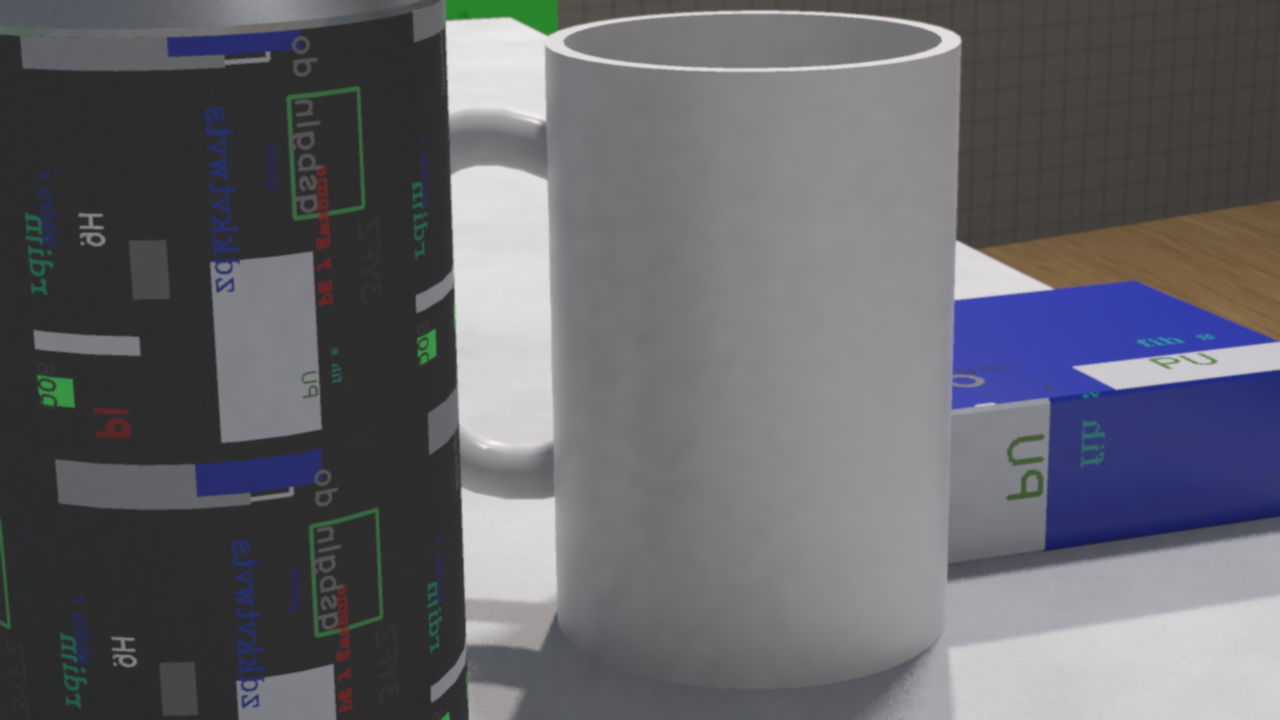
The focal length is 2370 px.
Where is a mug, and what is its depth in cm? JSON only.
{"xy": [742, 339], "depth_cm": 36.5}
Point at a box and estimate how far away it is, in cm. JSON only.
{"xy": [1105, 420], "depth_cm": 43.5}
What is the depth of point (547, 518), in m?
0.46
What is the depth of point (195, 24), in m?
0.27
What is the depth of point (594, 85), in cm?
36.5
